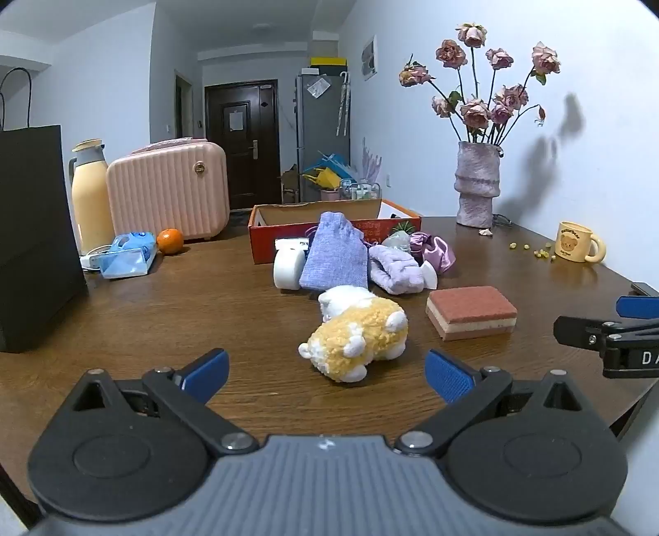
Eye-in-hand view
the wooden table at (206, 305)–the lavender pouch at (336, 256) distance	7.8 in
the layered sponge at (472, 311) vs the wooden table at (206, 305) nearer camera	the layered sponge
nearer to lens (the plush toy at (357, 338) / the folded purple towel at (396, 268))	the plush toy
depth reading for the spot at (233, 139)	174.8 in
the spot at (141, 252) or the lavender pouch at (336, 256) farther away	the spot at (141, 252)
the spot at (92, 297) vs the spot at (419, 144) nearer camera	the spot at (92, 297)
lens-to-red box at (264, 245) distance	21.4 in
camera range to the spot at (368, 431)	8.7 in
